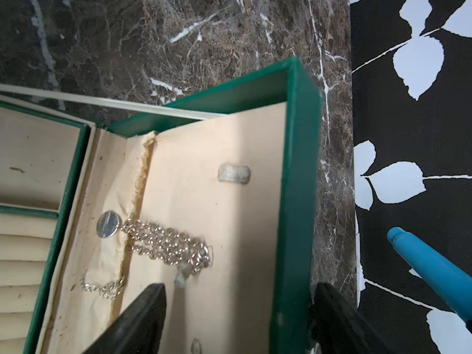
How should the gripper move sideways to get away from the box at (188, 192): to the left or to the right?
right
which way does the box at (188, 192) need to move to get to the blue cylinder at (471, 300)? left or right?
right
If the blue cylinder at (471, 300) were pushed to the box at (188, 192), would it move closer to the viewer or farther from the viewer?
closer
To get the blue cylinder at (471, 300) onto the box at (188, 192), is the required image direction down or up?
up
